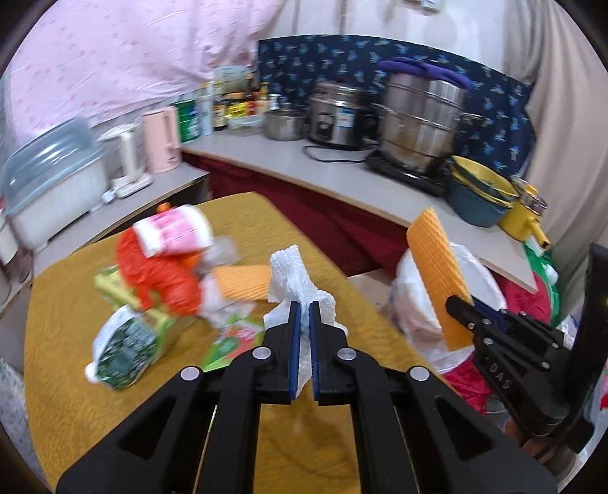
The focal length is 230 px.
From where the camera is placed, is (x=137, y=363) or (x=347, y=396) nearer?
(x=347, y=396)

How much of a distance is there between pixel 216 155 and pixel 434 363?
84.2 cm

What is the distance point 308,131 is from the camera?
86.3cm

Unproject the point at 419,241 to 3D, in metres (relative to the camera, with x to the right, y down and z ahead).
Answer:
(0.110, -0.004, 0.206)

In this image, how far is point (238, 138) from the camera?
34.42 inches

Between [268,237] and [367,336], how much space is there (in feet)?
0.859

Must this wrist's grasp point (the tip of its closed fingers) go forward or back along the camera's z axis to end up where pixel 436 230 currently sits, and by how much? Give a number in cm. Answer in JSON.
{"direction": "forward", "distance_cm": 5.8}

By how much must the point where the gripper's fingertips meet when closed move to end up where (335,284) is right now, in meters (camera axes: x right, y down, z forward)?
(0.051, 0.028, 0.250)

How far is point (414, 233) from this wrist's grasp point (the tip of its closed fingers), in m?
0.143

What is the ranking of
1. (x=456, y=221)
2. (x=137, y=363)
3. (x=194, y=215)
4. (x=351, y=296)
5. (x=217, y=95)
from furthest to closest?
1. (x=217, y=95)
2. (x=456, y=221)
3. (x=351, y=296)
4. (x=194, y=215)
5. (x=137, y=363)

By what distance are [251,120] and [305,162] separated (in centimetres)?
41.1

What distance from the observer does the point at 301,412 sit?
0.224 m

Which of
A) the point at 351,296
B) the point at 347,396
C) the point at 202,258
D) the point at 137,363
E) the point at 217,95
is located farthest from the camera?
the point at 217,95

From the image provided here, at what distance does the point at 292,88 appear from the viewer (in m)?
1.036

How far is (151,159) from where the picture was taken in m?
0.687

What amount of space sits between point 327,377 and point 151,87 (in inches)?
43.08

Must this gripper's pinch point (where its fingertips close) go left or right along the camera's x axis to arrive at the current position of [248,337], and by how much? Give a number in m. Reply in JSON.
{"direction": "left", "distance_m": 0.071}

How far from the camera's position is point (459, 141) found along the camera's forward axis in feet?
2.591

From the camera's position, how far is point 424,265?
20.0 centimetres

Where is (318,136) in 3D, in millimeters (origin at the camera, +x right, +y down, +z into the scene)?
(51, -414, 817)

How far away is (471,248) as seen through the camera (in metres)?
0.453

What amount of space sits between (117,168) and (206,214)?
0.457 meters

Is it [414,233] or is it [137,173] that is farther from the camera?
[137,173]

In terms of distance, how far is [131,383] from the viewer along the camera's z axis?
20.3 centimetres

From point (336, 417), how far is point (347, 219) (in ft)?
1.821

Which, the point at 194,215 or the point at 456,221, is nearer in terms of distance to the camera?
the point at 194,215

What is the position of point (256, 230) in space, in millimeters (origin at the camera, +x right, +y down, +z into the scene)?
(-99, -33, 470)
